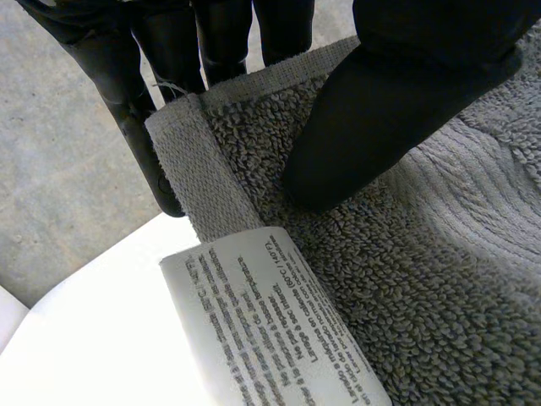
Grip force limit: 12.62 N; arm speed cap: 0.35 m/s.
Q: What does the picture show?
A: Black robotic fingers hold the corner of a grey towel with a white printed care label, above a white surface and a grey floor.
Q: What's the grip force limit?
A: The grip force limit is 12.62 N.
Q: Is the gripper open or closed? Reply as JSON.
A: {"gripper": "closed"}
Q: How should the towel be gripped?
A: Pinch it firmly by the hemmed edge
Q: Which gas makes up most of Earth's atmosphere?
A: Nitrogen
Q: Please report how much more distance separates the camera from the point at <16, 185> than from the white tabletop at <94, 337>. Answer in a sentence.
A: The additional distance from the camera to the point at <16, 185>, beyond the white tabletop at <94, 337>, is 16.5 cm.
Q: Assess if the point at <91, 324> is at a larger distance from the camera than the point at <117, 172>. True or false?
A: false
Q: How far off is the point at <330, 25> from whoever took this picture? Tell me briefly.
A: The depth of the point at <330, 25> is 51.2 cm.
